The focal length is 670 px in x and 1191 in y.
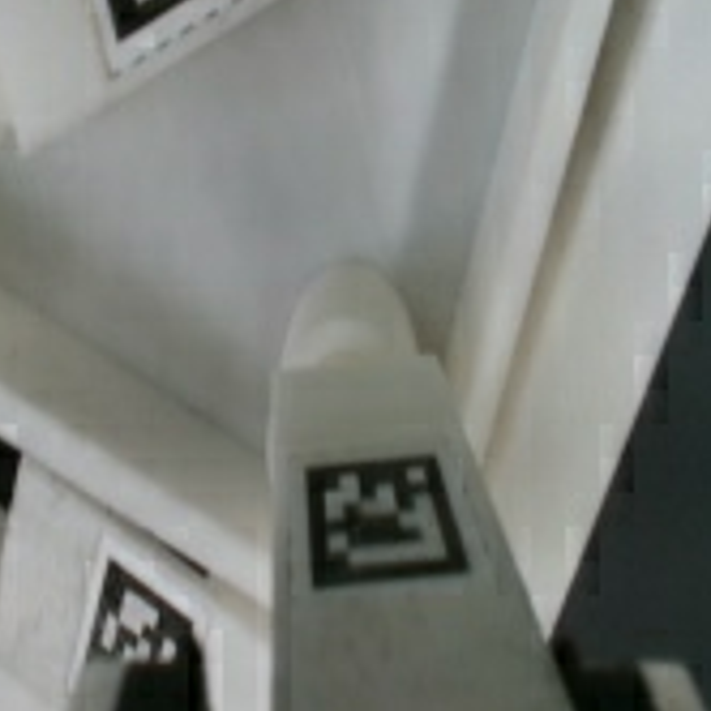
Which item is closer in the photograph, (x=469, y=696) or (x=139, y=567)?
(x=469, y=696)

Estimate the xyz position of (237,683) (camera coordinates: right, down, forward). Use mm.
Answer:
(-26, 41, 150)

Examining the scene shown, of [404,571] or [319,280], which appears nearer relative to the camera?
[404,571]

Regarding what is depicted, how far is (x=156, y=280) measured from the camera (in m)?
0.160

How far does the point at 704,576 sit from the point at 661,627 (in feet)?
0.041

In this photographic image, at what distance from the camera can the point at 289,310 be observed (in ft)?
0.529

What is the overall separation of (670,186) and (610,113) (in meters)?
0.013

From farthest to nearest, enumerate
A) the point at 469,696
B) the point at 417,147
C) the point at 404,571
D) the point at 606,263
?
1. the point at 417,147
2. the point at 606,263
3. the point at 404,571
4. the point at 469,696

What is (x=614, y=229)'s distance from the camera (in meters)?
0.129

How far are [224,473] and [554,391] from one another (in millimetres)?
74

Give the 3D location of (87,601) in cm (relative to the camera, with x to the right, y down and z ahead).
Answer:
(-5.8, 3.0, 14.7)

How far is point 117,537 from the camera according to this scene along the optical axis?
14.4 cm

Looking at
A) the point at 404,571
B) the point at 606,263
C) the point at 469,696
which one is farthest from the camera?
the point at 606,263

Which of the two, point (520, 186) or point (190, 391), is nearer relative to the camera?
point (520, 186)

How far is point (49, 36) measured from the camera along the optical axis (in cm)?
12.3

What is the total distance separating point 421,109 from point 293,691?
3.94 inches

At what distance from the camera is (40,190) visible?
15.6 centimetres

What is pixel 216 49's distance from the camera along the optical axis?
0.495 ft

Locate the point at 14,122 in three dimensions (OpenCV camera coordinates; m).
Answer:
(-0.064, -0.025, 0.126)

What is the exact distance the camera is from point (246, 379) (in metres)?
0.164

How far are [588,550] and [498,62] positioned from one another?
0.239 feet

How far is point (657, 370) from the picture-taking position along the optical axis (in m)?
0.164

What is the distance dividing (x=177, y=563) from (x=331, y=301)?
1.83 inches
